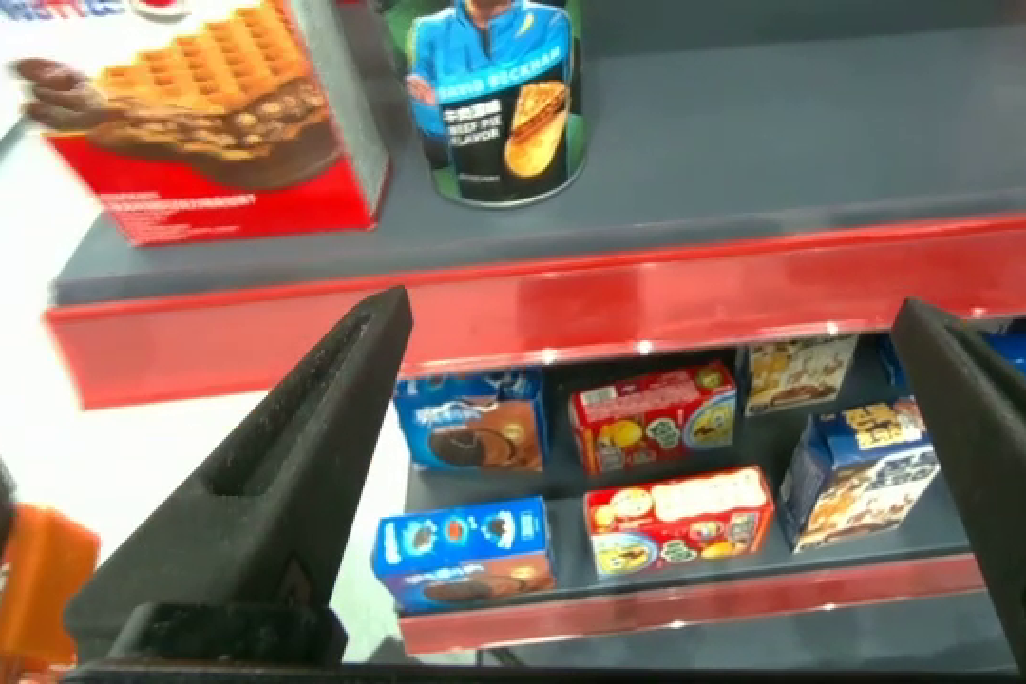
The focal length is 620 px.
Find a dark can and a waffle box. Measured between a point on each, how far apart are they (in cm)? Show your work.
Dark can: pixel (485, 54), depth ≈ 20.2 cm
Waffle box: pixel (460, 557), depth ≈ 48.4 cm
Offset in the image plane ≈ 26.8 cm
Depth offset = 48.4 − 20.2 = 28.2 cm
Straight-line distance = √(offset in the image plane² + depth offset²) = √(26.8² + 28.2²) = 38.9 cm
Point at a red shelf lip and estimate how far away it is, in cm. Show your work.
Location: (812, 284)
Edge pixels: (627, 253), (636, 352)
Span in pixels = √((636 − 627)² + (352 − 253)²) = 99 px
Physical span ≈ 4.0 cm
Depth = focal length × physical span / span in pixels = 620 × 4.0 / 99 = 25.1 cm
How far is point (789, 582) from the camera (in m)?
0.557
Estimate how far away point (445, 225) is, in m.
0.241
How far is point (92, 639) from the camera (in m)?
0.063
